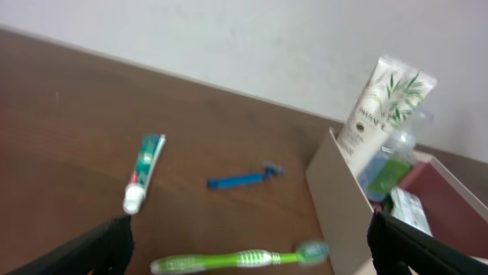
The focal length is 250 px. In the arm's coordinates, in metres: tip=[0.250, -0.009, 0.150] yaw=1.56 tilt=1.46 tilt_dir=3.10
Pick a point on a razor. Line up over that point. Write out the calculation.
Razor: pixel (240, 181)
Going straight down, the gripper lands: below the picture
Gap right in the picture ≈ 0.043 m
Gap up in the picture ≈ 0.200 m
Picture right, in the arm's axes = (cos(yaw), sin(yaw)) = (cos(1.56), sin(1.56)) = (0.011, 1.000)
Picture up, in the arm's axes = (-sin(yaw), cos(yaw)) = (-1.000, 0.011)
Move = gap right × picture right + gap up × picture up = 0.043 × (0.011, 1.000) + 0.200 × (-1.000, 0.011) = (-0.200, 0.045) m
Target = tip + move = (0.250, -0.009) + (-0.200, 0.045) = (0.050, 0.036) m
Length of the move = √((-0.200)² + 0.045²) = 0.205 m
Lined up before moving (within 0.02 m)? 0.205 ≥ 0.02, so no
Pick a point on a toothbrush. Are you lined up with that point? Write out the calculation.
Toothbrush: pixel (237, 259)
Going straight down, the gripper lands: below the picture
Gap right in the picture ≈ 0.041 m
Gap up in the picture ≈ 0.081 m
Picture right, in the arm's axes = (cos(yaw), sin(yaw)) = (cos(1.56), sin(1.56)) = (0.011, 1.000)
Picture up, in the arm's axes = (-sin(yaw), cos(yaw)) = (-1.000, 0.011)
Move = gap right × picture right + gap up × picture up = 0.041 × (0.011, 1.000) + 0.081 × (-1.000, 0.011) = (-0.081, 0.042) m
Target = tip + move = (0.250, -0.009) + (-0.081, 0.042) = (0.169, 0.033) m
Length of the move = √((-0.081)² + 0.042²) = 0.091 m
Lined up (within 0.02 m)? 0.091 ≥ 0.02, so no
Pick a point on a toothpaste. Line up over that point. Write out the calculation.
Toothpaste: pixel (143, 172)
Going straight down, the gripper lands: below the picture
Gap right in the picture ≈ -0.081 m
Gap up in the picture ≈ 0.162 m
Picture right, in the arm's axes = (cos(yaw), sin(yaw)) = (cos(1.56), sin(1.56)) = (0.011, 1.000)
Picture up, in the arm's axes = (-sin(yaw), cos(yaw)) = (-1.000, 0.011)
Move = gap right × picture right + gap up × picture up = -0.081 × (0.011, 1.000) + 0.162 × (-1.000, 0.011) = (-0.163, -0.079) m
Target = tip + move = (0.250, -0.009) + (-0.163, -0.079) = (0.087, -0.088) m
Length of the move = √((-0.163)² + (-0.079)²) = 0.181 m
Lined up before moving (within 0.02 m)? 0.181 ≥ 0.02, so no
